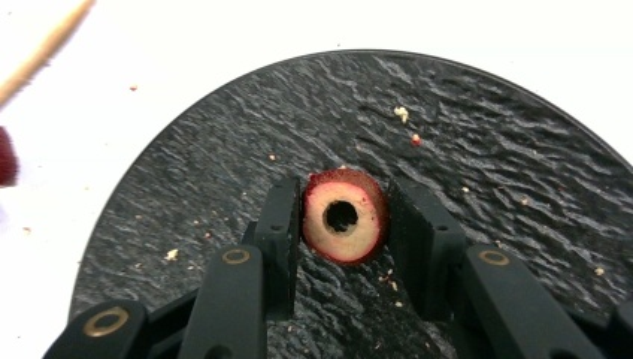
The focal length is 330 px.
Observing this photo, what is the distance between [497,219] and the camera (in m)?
0.105

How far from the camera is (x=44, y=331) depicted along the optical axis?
154mm

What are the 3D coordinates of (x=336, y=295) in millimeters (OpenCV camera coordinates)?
(8, 42, 118)

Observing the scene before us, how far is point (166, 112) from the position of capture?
0.157 metres

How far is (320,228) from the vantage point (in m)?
0.085

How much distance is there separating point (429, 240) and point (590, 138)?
6.7cm

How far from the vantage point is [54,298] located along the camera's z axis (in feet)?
0.511

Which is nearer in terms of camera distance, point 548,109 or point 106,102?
point 548,109

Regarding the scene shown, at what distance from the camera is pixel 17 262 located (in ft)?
0.537

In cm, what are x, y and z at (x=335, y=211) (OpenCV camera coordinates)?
(0.5, 0.9, 9.0)

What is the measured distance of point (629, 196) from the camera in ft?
0.301

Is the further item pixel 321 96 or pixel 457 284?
pixel 321 96

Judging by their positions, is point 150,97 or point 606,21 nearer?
point 606,21

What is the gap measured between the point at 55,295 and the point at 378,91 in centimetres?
17.6

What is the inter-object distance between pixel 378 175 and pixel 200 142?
0.070 meters

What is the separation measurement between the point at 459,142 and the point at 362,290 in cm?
6.1

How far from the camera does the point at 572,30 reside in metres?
0.121

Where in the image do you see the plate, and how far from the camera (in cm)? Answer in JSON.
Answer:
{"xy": [484, 163], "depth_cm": 10.6}
